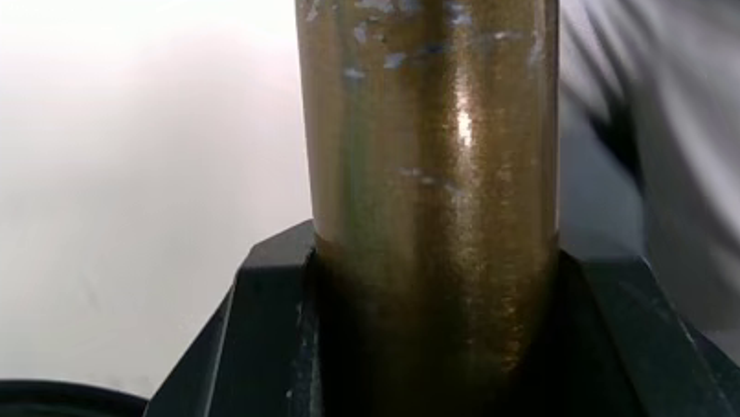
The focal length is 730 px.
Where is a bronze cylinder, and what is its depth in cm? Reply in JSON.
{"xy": [425, 28], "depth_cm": 6.5}
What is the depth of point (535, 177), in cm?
7.1
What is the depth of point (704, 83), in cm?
84.6
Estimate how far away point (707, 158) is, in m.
0.804
